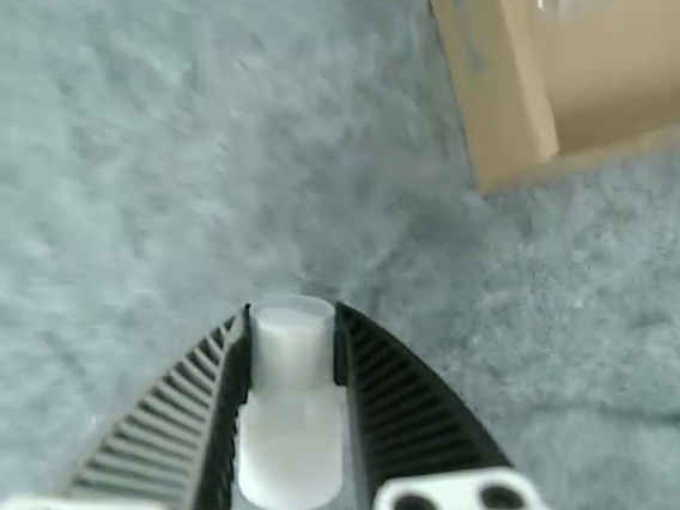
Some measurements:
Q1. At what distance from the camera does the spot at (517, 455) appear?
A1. ~7.0 inches.

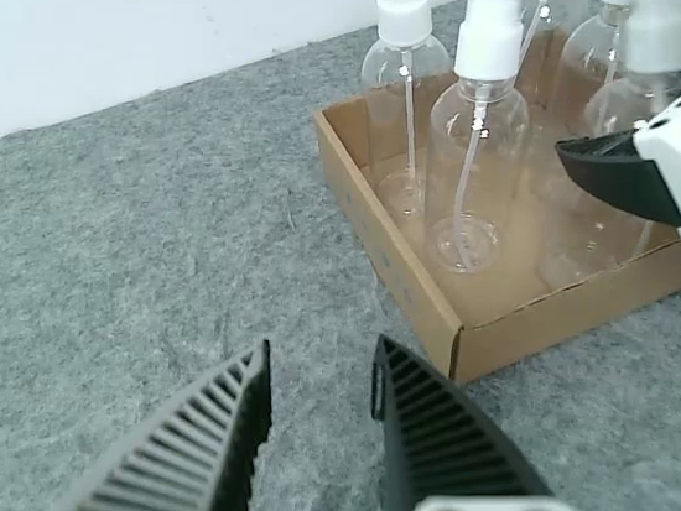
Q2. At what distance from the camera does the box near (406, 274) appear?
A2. ~10.3 inches.

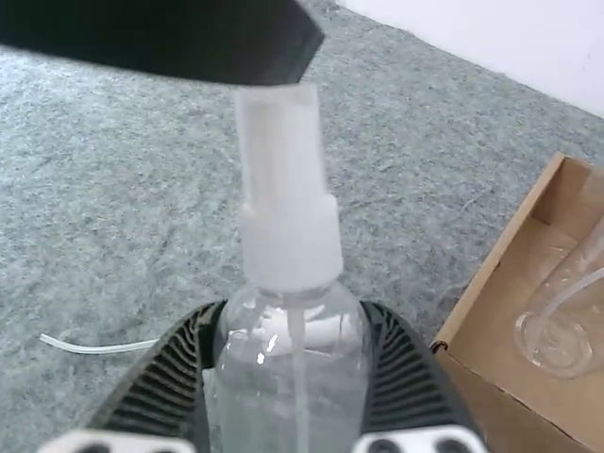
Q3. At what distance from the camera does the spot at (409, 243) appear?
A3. ~12.0 inches.

